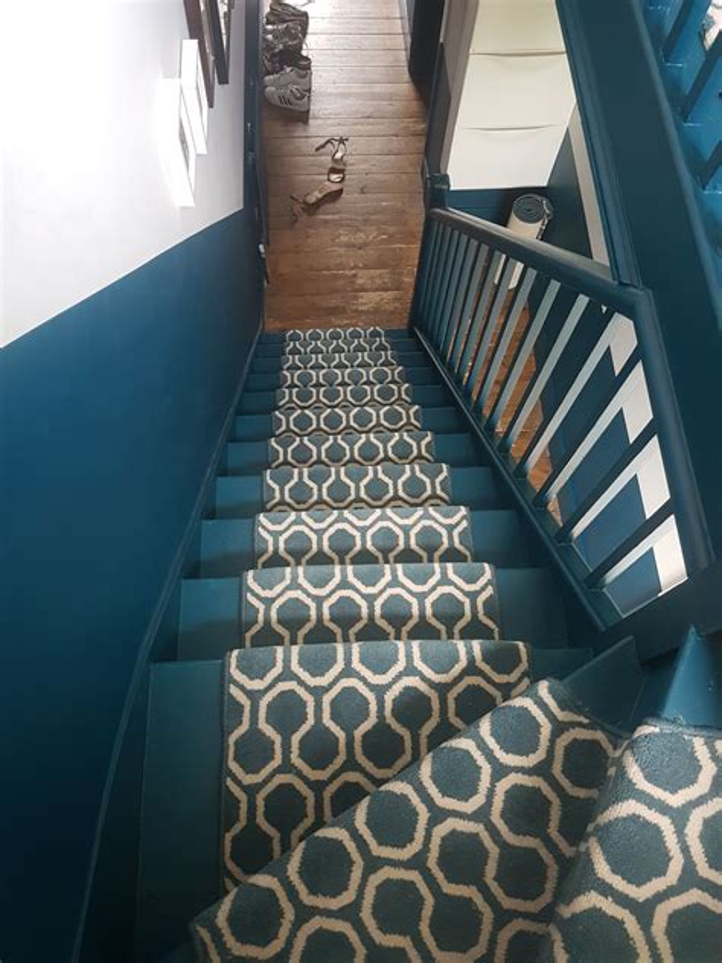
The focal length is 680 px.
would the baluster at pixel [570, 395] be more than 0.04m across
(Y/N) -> N
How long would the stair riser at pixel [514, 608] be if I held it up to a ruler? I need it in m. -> 0.83
